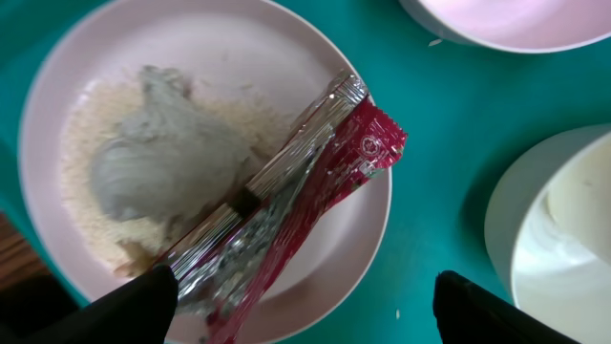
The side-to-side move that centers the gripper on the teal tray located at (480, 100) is 90 mm right.
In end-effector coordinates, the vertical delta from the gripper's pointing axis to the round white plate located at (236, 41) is 63 mm up.
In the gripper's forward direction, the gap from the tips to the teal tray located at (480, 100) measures 88 mm.
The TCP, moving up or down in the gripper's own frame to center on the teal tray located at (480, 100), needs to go 36 mm up.
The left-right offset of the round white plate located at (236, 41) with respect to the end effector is 33 mm left.
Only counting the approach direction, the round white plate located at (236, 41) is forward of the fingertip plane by 92 mm.
